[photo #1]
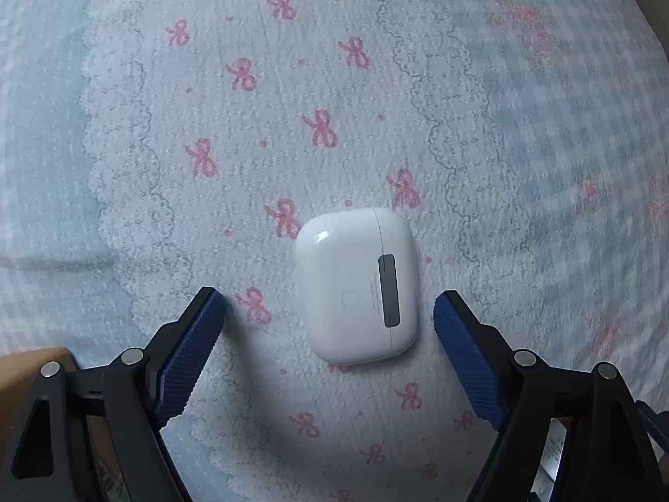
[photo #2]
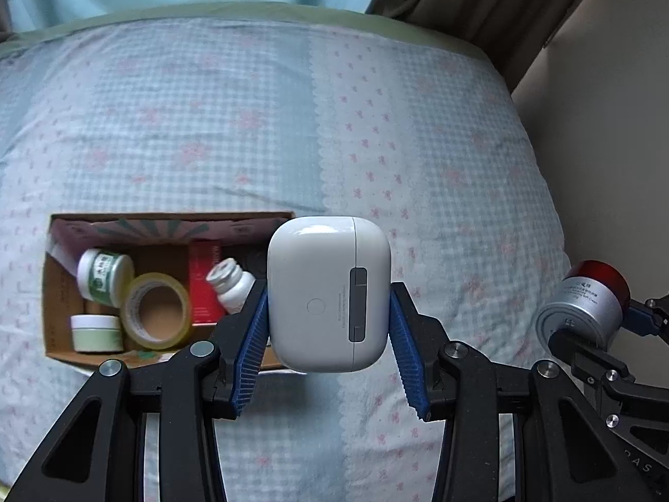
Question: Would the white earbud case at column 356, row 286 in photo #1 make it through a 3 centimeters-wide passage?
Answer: No

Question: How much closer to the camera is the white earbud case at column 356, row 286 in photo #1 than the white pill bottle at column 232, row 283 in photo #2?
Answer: 22.2 centimeters

